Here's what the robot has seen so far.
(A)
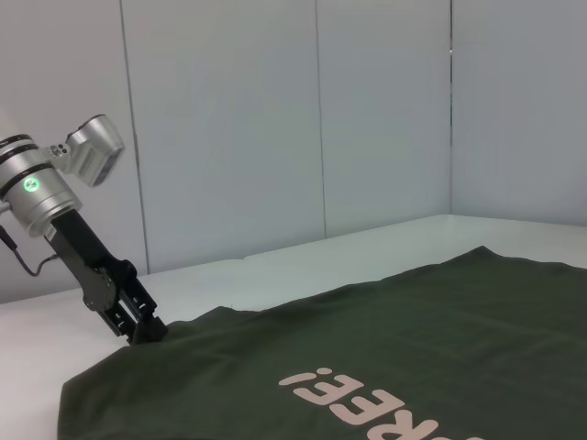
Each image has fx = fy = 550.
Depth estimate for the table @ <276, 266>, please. Roughly 92.0 cm
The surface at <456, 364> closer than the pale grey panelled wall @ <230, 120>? Yep
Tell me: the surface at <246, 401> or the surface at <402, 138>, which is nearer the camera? The surface at <246, 401>
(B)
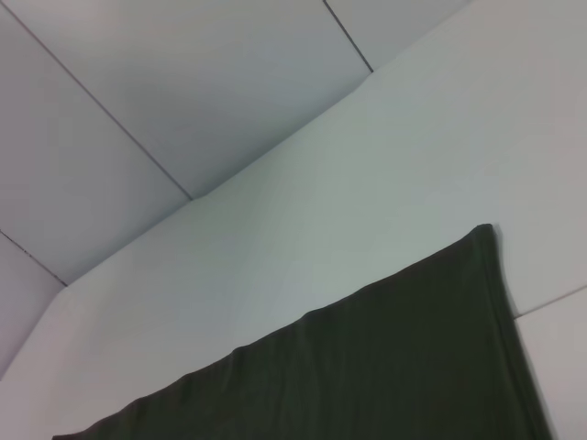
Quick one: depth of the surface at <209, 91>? Roughly 87.0 cm
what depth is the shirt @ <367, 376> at Roughly 38.5 cm
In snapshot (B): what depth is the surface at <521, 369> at Roughly 30.9 cm
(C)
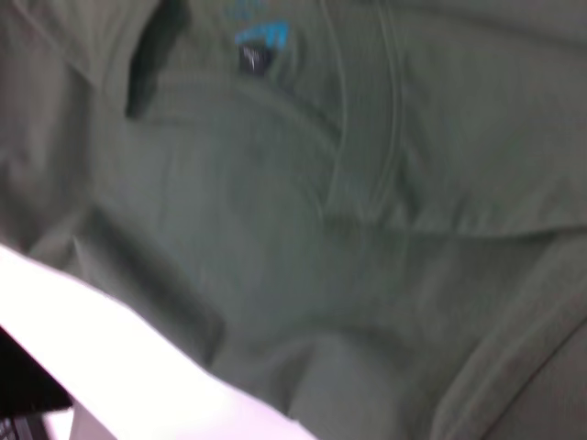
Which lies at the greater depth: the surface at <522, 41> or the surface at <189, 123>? The surface at <189, 123>
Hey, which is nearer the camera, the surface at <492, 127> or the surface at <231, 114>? The surface at <492, 127>
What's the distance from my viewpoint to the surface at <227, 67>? Roughly 31.0 cm
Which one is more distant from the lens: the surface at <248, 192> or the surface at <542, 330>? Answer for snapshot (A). The surface at <248, 192>
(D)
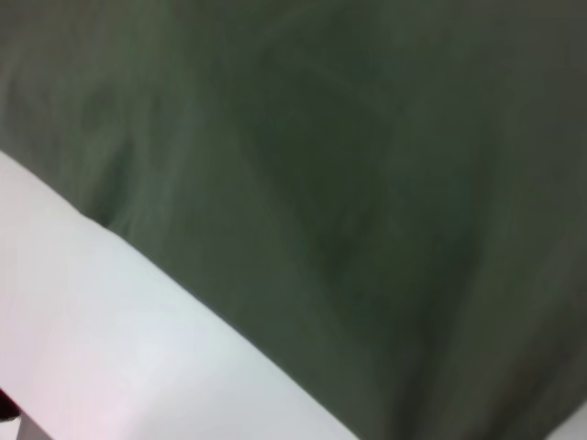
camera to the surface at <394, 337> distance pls Roughly 24.4 cm
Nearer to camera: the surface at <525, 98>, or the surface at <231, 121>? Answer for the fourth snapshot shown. The surface at <525, 98>
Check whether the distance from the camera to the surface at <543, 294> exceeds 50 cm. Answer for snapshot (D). Nope
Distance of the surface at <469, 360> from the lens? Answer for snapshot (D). Roughly 22.7 cm
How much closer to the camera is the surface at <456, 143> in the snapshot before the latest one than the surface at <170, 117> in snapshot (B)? 66.5 cm
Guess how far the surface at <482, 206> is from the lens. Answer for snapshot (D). Roughly 22.8 cm
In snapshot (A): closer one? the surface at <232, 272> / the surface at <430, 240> The surface at <232, 272>
